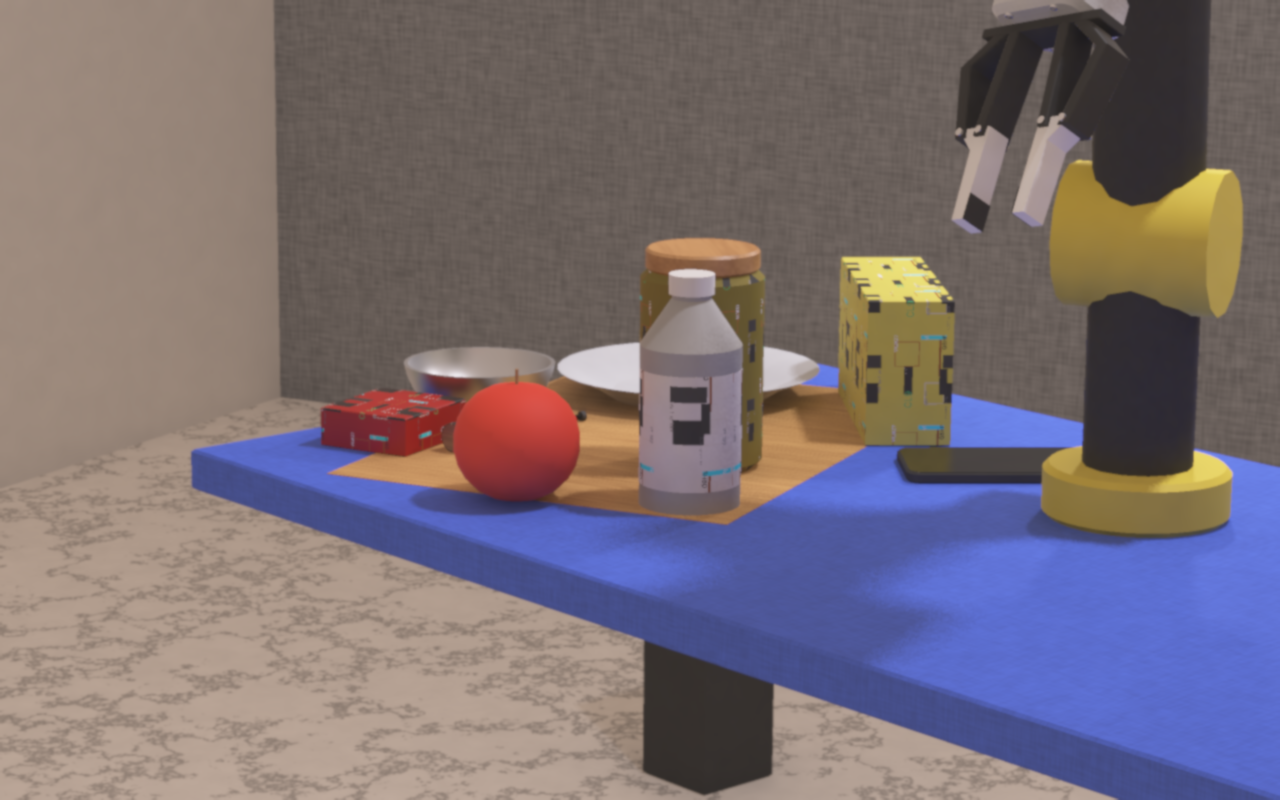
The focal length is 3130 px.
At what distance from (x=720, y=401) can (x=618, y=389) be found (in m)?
0.30

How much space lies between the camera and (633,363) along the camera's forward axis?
2.46 meters

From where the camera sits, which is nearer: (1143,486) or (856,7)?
(1143,486)

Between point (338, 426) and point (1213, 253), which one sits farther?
point (338, 426)

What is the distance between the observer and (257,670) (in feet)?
15.74

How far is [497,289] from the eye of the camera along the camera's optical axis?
638.7 centimetres

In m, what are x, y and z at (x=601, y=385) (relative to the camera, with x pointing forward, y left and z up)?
(2.389, 0.029, 0.011)

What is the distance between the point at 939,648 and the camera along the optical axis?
175.5cm

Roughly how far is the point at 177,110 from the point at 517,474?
14.282 ft

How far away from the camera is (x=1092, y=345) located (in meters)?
2.01

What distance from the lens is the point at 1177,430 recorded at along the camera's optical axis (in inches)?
79.02

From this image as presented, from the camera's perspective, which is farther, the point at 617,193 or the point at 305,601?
the point at 617,193

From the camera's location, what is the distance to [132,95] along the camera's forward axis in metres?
6.12

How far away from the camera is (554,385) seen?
2.43 metres

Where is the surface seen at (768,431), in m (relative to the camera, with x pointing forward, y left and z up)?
(2.277, -0.094, -0.023)

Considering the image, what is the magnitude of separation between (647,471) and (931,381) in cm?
27.7

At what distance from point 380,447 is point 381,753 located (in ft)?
7.47
